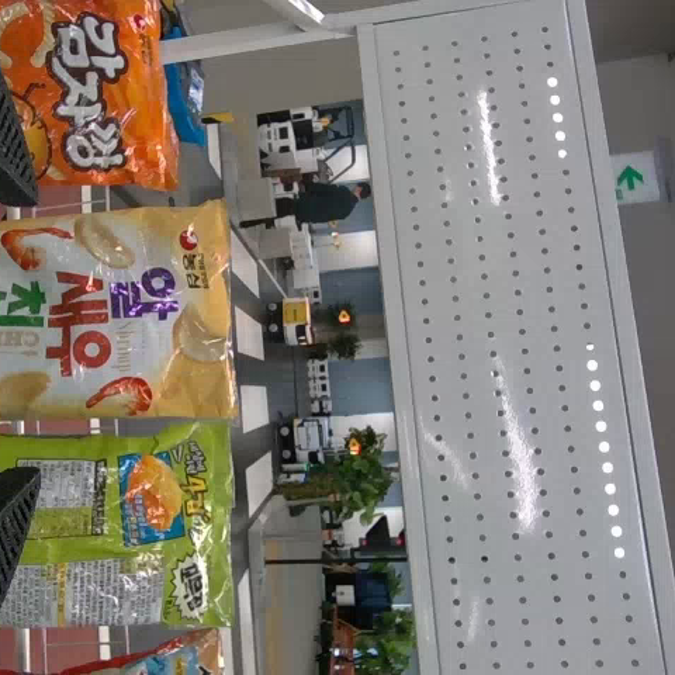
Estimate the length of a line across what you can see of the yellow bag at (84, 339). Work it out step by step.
Physical size ≈ 16.4 cm
Edge pixels: (83, 213), (86, 419)
Apparent size = √((86 − 83)² + (419 − 213)²) = 206 px
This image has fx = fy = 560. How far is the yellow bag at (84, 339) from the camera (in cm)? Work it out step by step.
Distance = focal length × physical size / apparent size = 560 × 16.4 / 206 = 44.6 cm
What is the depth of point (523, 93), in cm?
46.2
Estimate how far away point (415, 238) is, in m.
0.463
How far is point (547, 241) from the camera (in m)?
0.450
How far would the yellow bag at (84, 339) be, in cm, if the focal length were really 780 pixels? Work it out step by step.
Distance = focal length × physical size / apparent size = 780 × 16.4 / 206 = 62.1 cm
